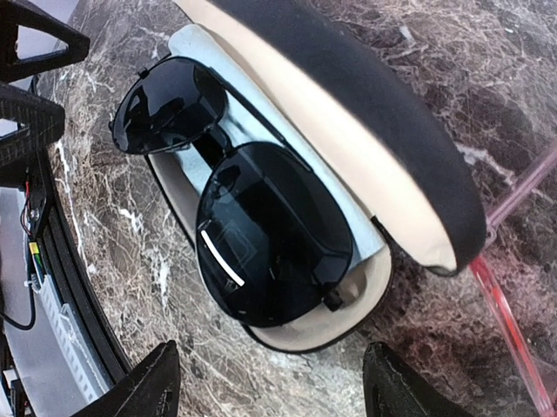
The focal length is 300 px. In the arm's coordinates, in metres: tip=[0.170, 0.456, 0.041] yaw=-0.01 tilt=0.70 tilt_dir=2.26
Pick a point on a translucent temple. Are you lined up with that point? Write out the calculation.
Translucent temple: at (509, 312)
Where the gripper would land, going straight down: (275, 357)
Gap right in the picture ≈ 0.083 m
Gap up in the picture ≈ 0.013 m
Picture right, in the arm's axes = (cos(yaw), sin(yaw)) = (cos(-0.01), sin(-0.01)) = (1.000, -0.010)
Picture up, in the arm's axes = (-sin(yaw), cos(yaw)) = (0.010, 1.000)
Move = gap right × picture right + gap up × picture up = 0.083 × (1.000, -0.010) + 0.013 × (0.010, 1.000) = (0.083, 0.012) m
New position = tip + move = (0.170, 0.456) + (0.083, 0.012) = (0.253, 0.468) m
Length of the move = √(0.083² + 0.012²) = 0.084 m
Lined up (within 0.02 m)? 0.084 ≥ 0.02, so no
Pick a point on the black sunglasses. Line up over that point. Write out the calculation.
Black sunglasses: at (261, 234)
Where the gripper would land, going straight down: (275, 357)
Gap right in the picture ≈ -0.001 m
Gap up in the picture ≈ 0.044 m
Picture right, in the arm's axes = (cos(yaw), sin(yaw)) = (cos(-0.01), sin(-0.01)) = (1.000, -0.010)
Picture up, in the arm's axes = (-sin(yaw), cos(yaw)) = (0.010, 1.000)
Move = gap right × picture right + gap up × picture up = -0.001 × (1.000, -0.010) + 0.044 × (0.010, 1.000) = (-0.001, 0.044) m
New position = tip + move = (0.170, 0.456) + (-0.001, 0.044) = (0.169, 0.500) m
Length of the move = √((-0.001)² + 0.044²) = 0.044 m
Lined up before moving (within 0.02 m)? 0.044 ≥ 0.02, so no
